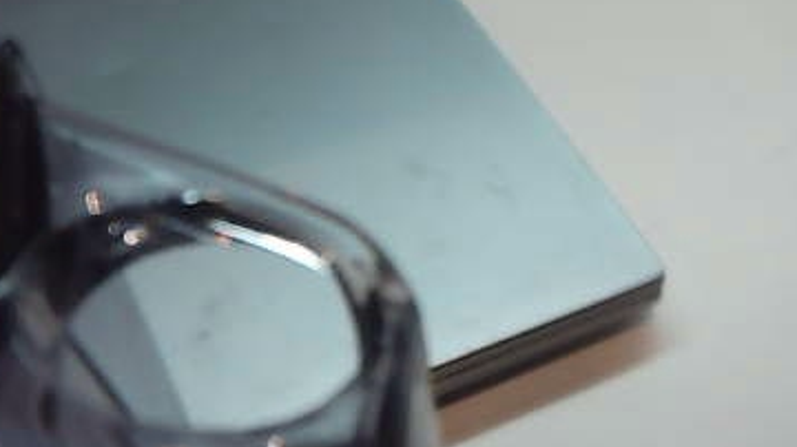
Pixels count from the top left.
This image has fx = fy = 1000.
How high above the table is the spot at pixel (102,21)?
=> 2.0 cm.
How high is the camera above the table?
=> 23.6 cm.
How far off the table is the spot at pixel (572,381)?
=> 0.0 cm.
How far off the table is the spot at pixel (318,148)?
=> 2.0 cm.
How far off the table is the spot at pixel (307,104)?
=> 2.0 cm.
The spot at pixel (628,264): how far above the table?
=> 2.0 cm.
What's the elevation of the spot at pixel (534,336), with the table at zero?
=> 1.7 cm.
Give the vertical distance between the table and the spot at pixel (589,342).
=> 0.0 cm.
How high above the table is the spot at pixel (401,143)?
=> 2.0 cm.
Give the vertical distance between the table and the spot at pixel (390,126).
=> 2.0 cm.
